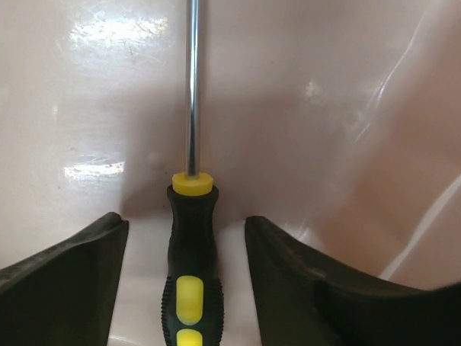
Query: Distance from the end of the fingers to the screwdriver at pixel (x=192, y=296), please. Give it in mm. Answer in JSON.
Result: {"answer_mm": 33}
